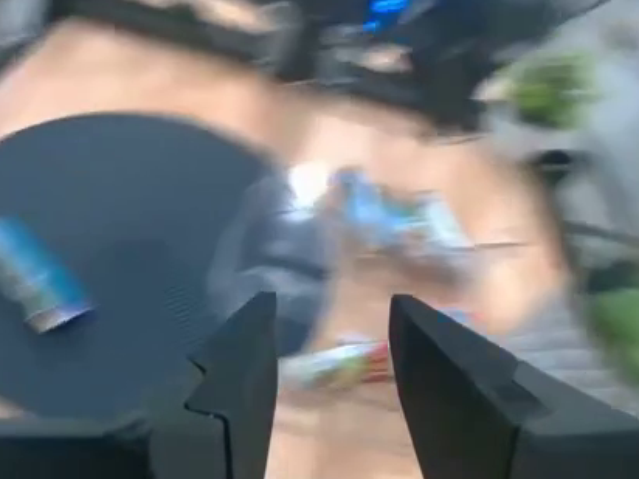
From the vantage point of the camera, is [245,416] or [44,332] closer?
[245,416]

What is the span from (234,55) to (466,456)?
2.406ft

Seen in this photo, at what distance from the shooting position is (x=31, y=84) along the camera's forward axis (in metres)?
0.583

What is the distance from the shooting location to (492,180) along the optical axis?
71.3 centimetres

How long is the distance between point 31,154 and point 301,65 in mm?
390

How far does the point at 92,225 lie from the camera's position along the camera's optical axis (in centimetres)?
46.9

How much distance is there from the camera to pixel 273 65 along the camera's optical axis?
0.730 m

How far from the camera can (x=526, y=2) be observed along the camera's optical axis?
40.7 centimetres

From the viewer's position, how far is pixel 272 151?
2.039ft

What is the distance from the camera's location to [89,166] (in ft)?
1.700

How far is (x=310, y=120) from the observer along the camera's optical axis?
2.267 feet

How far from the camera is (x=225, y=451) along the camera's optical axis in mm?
65

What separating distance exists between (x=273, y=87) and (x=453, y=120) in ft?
1.087

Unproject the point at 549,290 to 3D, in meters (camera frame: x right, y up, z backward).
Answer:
(0.265, -0.059, -0.596)

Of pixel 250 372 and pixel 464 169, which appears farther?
pixel 464 169

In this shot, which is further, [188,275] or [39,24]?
[39,24]

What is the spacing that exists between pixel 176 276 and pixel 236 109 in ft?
0.953

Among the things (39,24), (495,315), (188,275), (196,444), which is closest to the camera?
(196,444)

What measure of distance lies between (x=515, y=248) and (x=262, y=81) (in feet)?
1.352

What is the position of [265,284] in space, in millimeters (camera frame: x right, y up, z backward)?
(-52, -43, -482)

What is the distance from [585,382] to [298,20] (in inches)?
21.62

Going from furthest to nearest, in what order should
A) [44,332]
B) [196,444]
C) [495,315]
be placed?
1. [495,315]
2. [44,332]
3. [196,444]

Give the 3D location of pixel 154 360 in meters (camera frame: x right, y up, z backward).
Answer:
(-0.134, -0.098, -0.398)
